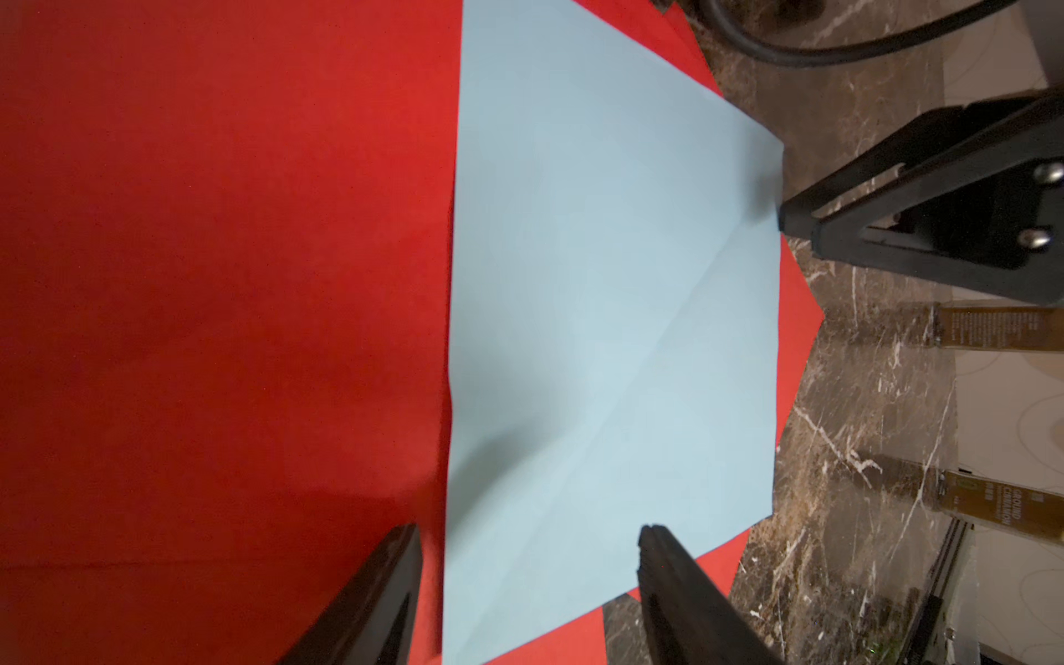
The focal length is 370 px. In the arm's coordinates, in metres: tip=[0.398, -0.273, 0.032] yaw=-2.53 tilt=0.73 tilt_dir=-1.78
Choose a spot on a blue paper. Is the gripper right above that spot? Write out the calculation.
Blue paper: pixel (615, 282)
Where the gripper would land: (496, 515)
Gap right in the picture ~ 0.047 m
Gap up in the picture ~ 0.066 m
Picture right, in the arm's axes = (cos(yaw), sin(yaw)) = (cos(-2.53), sin(-2.53)) = (-0.819, -0.574)
Picture up, in the arm's axes = (-sin(yaw), cos(yaw)) = (0.574, -0.819)
Move = gap right * picture right + gap up * picture up = 0.047 * (-0.819, -0.574) + 0.066 * (0.574, -0.819) = (-0.001, -0.081) m
Target = tip + move = (0.398, -0.273) + (-0.001, -0.081) = (0.397, -0.354) m
Distance to move = sqrt((-0.001)**2 + (-0.081)**2) = 0.081 m
Lined up (within 0.02 m)? 0.081 >= 0.02, so no
